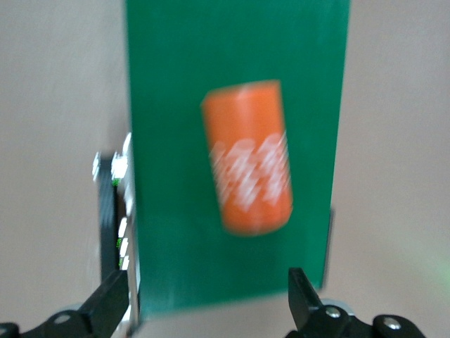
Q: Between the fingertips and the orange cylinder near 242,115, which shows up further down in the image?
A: The fingertips.
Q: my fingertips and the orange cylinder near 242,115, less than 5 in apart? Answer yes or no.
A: Yes.
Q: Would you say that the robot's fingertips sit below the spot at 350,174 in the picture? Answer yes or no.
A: Yes.
